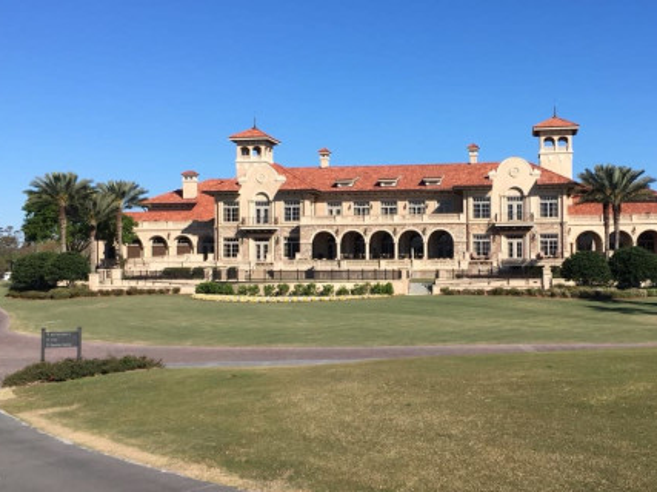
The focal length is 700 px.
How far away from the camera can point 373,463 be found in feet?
30.7

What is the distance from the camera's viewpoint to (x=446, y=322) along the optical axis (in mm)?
34672

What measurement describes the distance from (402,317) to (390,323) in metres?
3.02

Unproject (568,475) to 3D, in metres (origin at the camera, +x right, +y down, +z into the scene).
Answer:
(2.86, 2.75, 8.17)

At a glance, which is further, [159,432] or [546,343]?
[546,343]

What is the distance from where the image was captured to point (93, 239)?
69.7 meters

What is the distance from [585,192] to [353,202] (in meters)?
22.5

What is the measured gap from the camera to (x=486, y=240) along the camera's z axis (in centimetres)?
6456

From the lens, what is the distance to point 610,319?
34.0 metres

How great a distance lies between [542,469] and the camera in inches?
333

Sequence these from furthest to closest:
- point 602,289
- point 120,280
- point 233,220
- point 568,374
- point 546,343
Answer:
point 233,220 > point 120,280 > point 602,289 > point 546,343 > point 568,374

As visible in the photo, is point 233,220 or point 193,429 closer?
point 193,429

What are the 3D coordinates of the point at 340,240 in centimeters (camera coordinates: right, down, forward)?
(122, -52, 6795)

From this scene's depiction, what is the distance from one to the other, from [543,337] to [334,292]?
83.1 ft

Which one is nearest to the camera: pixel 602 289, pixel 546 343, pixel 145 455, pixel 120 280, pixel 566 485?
pixel 566 485

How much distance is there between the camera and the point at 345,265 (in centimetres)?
6304

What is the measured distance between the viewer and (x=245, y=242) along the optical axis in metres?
70.4

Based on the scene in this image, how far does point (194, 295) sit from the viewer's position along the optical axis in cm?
5294

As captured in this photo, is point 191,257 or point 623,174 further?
point 191,257

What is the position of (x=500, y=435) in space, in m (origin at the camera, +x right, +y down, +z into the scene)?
(2.50, 2.76, 10.01)

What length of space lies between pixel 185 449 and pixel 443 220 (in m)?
56.3

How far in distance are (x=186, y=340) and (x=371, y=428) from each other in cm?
2120

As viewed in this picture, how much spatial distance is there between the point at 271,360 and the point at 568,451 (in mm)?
15391
